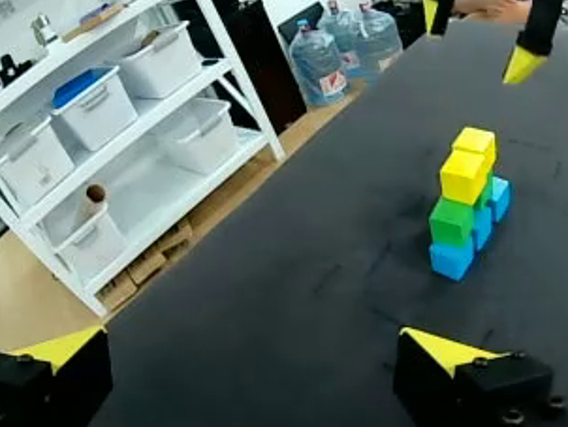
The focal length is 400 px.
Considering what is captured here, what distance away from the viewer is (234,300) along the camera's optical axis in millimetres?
403

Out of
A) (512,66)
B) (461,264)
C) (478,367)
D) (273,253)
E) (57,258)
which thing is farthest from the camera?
(57,258)

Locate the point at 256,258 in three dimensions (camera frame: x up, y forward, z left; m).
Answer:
(-0.050, 0.436, 0.030)

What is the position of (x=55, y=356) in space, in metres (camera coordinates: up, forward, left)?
(-0.036, 0.080, 0.054)

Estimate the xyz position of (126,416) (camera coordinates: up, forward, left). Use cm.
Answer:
(-20.3, 33.1, 14.9)

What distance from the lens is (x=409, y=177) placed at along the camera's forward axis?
0.442 metres

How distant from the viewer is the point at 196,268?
460 millimetres

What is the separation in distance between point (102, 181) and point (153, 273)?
59.9 centimetres

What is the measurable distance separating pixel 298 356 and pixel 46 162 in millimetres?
1272

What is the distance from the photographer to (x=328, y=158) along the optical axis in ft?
1.717

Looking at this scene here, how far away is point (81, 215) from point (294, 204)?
125.0cm

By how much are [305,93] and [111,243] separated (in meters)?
1.300

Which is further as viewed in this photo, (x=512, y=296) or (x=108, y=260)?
(x=108, y=260)

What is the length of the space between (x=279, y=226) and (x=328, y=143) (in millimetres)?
158

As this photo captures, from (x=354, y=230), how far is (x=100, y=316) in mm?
1451

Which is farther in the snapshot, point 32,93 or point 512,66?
point 32,93

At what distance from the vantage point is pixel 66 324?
154.8 cm

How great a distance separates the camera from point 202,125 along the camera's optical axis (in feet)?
5.347

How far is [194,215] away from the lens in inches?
70.59

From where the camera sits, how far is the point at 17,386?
0.058 meters

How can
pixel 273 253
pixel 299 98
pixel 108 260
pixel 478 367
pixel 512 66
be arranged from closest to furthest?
pixel 478 367
pixel 512 66
pixel 273 253
pixel 108 260
pixel 299 98

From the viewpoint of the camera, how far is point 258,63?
1.859 metres

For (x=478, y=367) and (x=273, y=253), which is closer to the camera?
(x=478, y=367)
